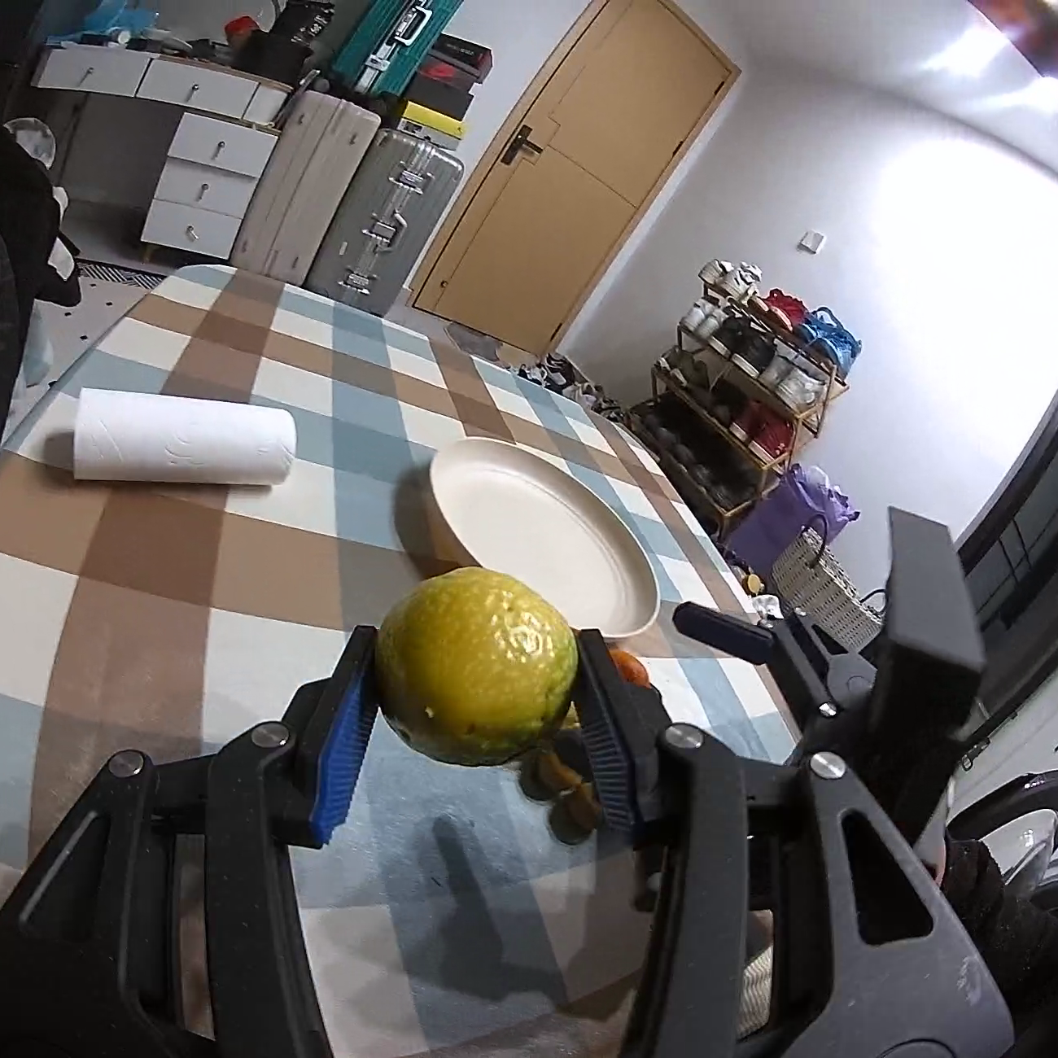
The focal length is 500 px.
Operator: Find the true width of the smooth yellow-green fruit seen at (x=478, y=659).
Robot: 4.4 cm
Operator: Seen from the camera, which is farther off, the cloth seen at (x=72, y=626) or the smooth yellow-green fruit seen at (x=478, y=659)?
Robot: The cloth
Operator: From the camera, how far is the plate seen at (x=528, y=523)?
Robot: 39.0 cm
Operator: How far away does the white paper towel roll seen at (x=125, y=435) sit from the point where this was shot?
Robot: 19.8 cm
